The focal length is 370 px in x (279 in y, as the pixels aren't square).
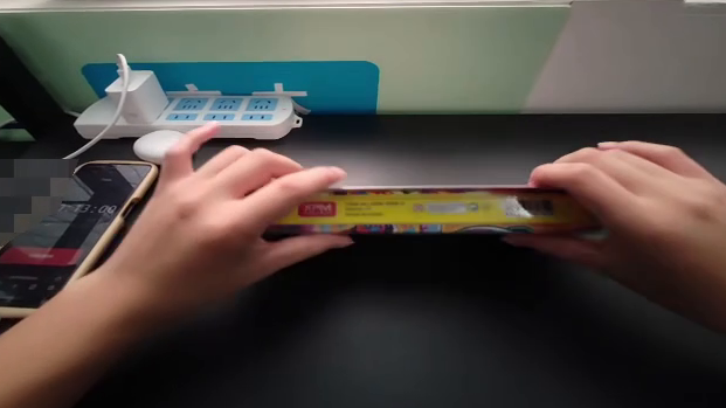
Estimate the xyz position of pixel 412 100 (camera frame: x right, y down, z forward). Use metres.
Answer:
(0.061, -0.162, 0.426)

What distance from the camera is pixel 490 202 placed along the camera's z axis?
0.245 meters

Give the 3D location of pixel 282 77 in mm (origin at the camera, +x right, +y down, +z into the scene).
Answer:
(-95, -192, 398)

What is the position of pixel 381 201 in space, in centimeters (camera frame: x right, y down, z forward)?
(1.2, -0.3, 24.5)

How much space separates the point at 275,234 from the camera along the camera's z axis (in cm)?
25.2

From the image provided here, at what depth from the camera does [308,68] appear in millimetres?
388

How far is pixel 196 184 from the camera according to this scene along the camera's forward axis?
19.8cm

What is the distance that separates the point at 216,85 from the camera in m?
0.404

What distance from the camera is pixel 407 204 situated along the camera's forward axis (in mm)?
246

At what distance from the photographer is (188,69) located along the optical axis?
0.381 meters

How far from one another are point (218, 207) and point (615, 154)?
0.218m

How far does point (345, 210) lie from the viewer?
0.800 ft

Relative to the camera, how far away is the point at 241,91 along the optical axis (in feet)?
1.356
